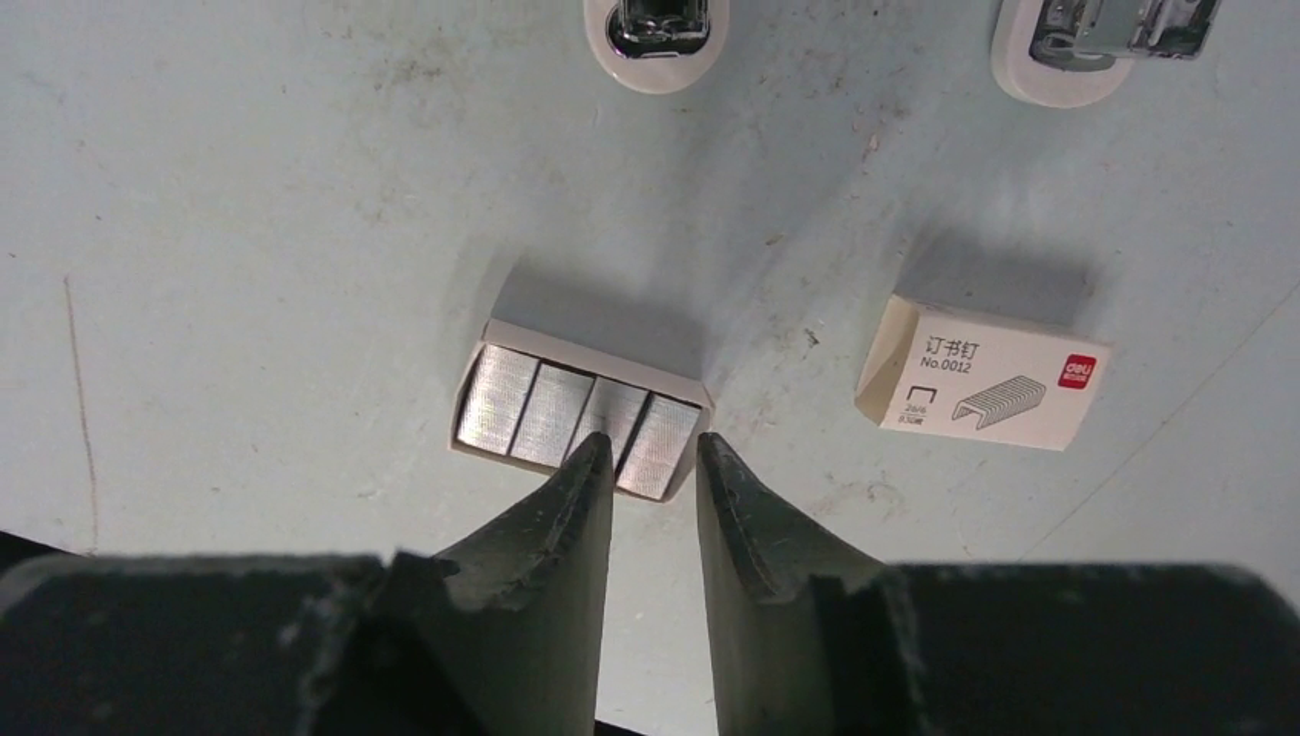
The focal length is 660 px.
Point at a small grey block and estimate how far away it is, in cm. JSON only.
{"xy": [503, 371], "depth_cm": 14.7}
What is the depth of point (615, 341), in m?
0.158
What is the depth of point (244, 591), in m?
0.034
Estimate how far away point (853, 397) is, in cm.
17.4
